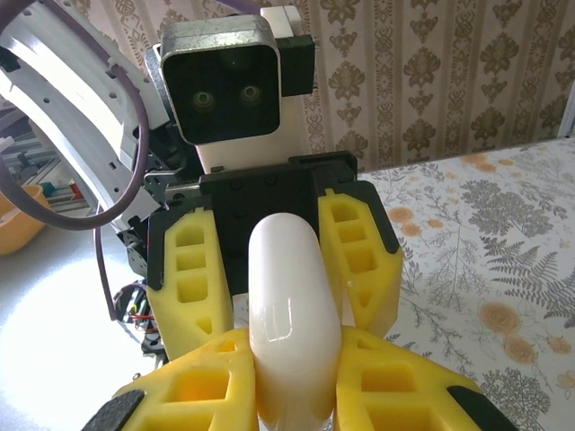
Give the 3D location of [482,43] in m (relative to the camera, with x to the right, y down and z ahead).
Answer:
(0.349, -0.313, 0.631)

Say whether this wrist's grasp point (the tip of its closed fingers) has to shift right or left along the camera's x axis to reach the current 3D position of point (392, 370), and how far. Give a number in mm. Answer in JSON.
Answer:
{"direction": "right", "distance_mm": 19}

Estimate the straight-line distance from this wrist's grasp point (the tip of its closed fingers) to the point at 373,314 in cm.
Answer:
3.3

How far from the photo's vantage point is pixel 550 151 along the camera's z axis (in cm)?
63.3

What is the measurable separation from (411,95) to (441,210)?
259mm

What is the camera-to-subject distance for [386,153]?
753mm

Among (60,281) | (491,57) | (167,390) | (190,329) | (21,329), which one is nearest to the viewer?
(167,390)

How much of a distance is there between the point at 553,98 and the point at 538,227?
372mm

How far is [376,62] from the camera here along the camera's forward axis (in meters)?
0.643

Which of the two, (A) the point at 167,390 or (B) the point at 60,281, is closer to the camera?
(A) the point at 167,390

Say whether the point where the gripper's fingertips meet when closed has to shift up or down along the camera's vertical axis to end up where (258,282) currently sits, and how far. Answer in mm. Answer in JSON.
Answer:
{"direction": "up", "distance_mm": 19}

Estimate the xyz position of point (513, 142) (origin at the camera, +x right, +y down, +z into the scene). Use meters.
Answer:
(0.482, -0.157, 0.750)

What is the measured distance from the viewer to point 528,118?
72.0 centimetres

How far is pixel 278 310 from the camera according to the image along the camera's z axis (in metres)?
0.076

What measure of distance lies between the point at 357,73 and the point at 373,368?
2.169 feet

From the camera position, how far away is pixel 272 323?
0.243 ft

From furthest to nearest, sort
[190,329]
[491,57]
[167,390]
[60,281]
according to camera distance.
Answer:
[491,57] → [60,281] → [190,329] → [167,390]

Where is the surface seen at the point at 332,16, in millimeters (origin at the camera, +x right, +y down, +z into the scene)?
(73, -339, 595)

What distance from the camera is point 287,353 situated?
0.070 metres

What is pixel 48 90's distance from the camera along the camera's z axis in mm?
335

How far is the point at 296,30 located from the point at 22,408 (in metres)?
0.514

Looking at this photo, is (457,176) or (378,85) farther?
(378,85)

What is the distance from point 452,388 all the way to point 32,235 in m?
0.830

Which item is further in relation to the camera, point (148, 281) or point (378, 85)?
point (378, 85)

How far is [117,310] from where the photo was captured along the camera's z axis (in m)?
0.499

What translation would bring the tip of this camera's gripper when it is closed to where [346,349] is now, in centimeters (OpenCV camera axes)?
(1.1, -0.6, -1.5)

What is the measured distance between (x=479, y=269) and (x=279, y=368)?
1.495 feet
